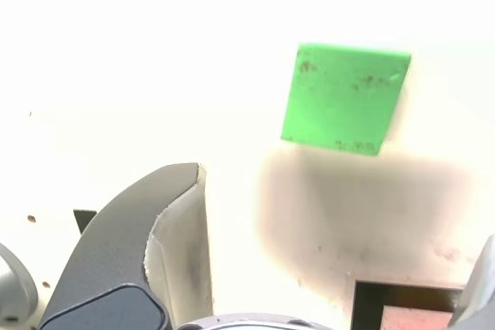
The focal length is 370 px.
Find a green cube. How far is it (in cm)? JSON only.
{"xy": [345, 89], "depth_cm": 14.3}
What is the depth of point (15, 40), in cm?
21.5
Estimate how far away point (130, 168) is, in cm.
23.4
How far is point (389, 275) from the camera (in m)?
0.218
